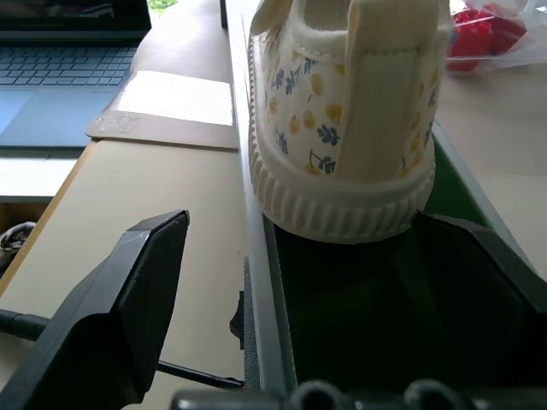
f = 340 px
**Range to the spot at (38, 84)? Answer in centimetres. Format: JSON**
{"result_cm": 40.9}

**From this vantage point, how far off is the spot at (539, 301)? Answer in centimetres. Format: JSON**
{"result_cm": 6.0}

**Of the spot at (103, 214) and the spot at (403, 63), which is a longer way from the camera? Format: JSON**
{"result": "spot at (103, 214)"}

**Let me know the depth of the spot at (314, 295). Answer in centimetres. Format: JSON**
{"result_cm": 9.6}

